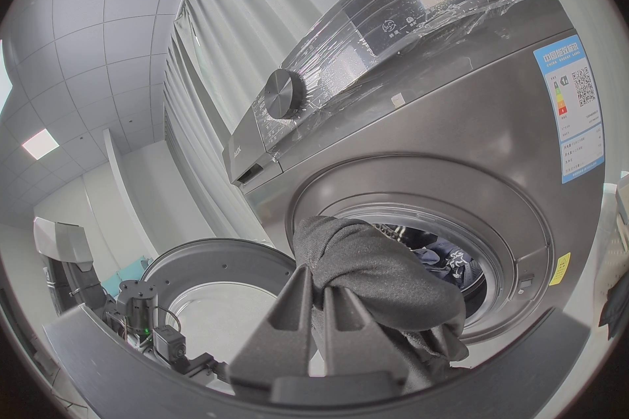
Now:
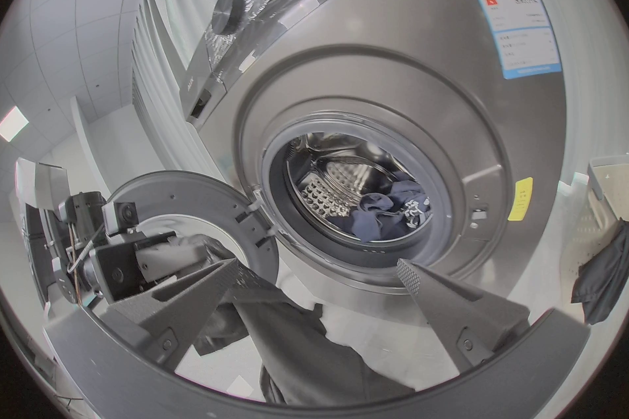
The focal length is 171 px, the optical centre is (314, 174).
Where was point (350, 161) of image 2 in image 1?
hidden
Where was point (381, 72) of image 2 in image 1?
[454, 178]
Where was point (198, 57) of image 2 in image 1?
[245, 127]
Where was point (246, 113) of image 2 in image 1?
[303, 193]
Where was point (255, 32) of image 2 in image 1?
[320, 123]
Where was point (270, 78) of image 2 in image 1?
[334, 169]
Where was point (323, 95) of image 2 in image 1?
[392, 191]
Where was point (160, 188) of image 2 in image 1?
[212, 258]
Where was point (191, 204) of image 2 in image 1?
[244, 272]
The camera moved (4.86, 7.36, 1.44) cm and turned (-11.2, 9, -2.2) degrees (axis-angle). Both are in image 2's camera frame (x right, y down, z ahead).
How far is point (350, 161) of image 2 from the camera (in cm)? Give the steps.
Match in image 1: hidden, so can't triangulate
Estimated depth ≈ 55.4 cm
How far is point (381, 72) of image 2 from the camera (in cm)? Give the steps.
Match in image 1: (454, 178)
Lens distortion: too large to triangulate
Estimated depth ≈ 13.6 cm
